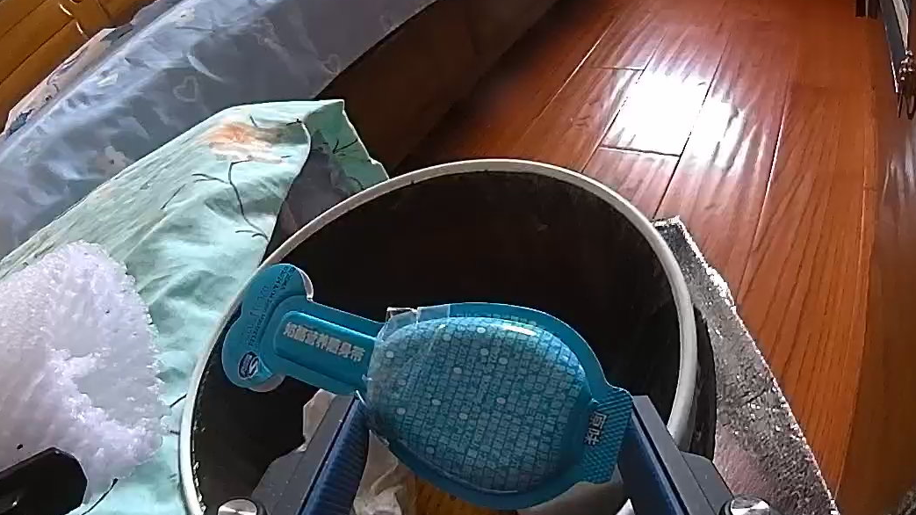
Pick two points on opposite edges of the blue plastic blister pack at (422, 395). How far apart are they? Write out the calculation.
True size ≈ 3.7 cm
Endpoints: (396, 455), (463, 303)
Apparent size = √((463 − 396)² + (455 − 303)²) = 166 px
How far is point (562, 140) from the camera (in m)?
1.021
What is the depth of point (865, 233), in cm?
65.1
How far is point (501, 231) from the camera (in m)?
0.251
